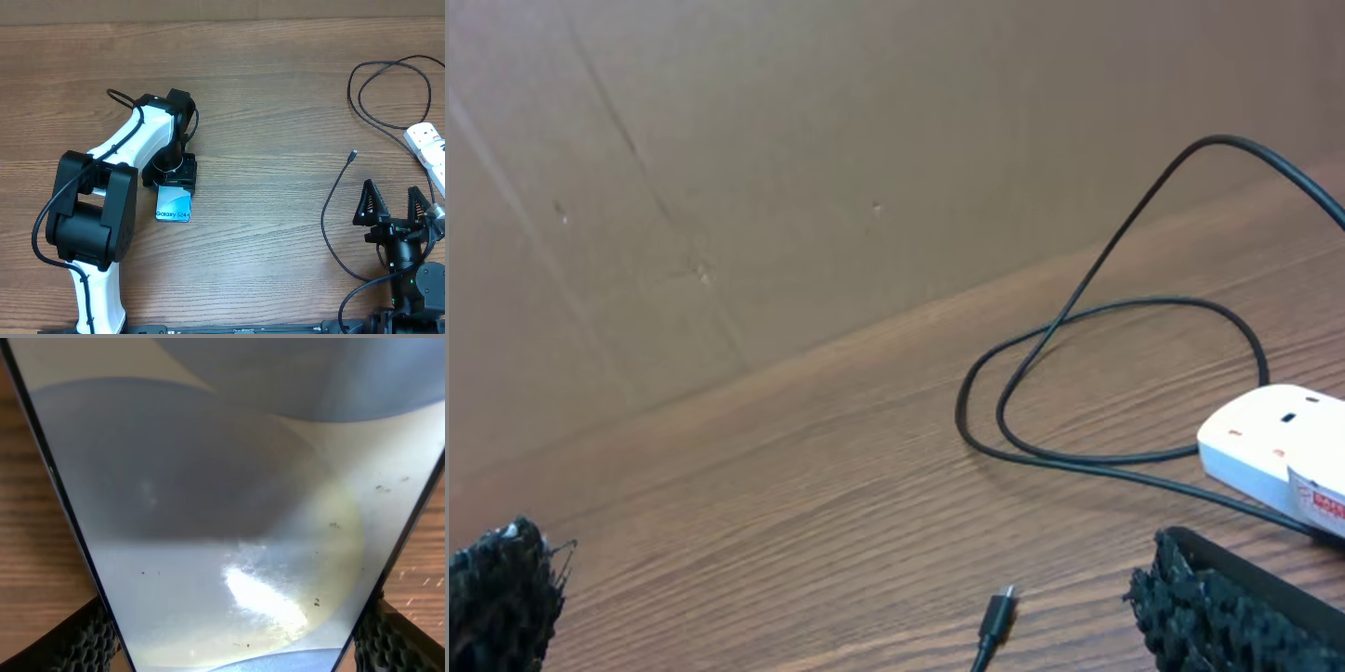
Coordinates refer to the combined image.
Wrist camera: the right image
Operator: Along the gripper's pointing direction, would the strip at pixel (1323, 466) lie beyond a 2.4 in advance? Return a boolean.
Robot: true
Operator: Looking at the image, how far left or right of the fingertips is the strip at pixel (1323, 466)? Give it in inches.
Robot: Should be 7.0 in to the right.
